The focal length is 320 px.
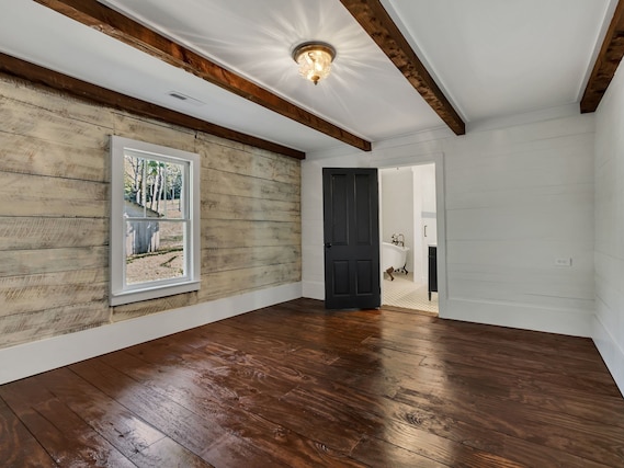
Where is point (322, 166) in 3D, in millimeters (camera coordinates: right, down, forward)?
(185, -1137, 5336)

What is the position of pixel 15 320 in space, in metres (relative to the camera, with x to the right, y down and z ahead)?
(-2.36, 0.69, 2.55)

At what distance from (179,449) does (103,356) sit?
1.76 m

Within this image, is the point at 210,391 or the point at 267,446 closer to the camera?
the point at 267,446

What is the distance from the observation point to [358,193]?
474 centimetres

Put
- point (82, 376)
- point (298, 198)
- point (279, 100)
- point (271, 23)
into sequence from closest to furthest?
1. point (271, 23)
2. point (82, 376)
3. point (279, 100)
4. point (298, 198)

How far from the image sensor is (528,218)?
367cm

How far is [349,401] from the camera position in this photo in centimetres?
217

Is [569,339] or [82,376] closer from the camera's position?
[82,376]

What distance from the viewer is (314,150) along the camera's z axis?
209 inches

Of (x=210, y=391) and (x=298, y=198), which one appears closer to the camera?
(x=210, y=391)

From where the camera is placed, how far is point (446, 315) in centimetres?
412

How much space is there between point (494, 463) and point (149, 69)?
3495mm

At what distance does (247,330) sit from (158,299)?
105 cm

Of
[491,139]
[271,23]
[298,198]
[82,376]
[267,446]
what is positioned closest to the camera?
[267,446]

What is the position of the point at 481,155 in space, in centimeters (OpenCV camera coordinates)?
(211, -98, 394)

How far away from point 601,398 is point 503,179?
244cm

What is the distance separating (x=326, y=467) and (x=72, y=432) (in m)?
1.51

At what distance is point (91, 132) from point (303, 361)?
2906 mm

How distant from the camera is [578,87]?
9.76 ft

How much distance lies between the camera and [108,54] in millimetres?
2376

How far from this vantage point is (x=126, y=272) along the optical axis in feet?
10.9

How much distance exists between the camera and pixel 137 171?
344 cm
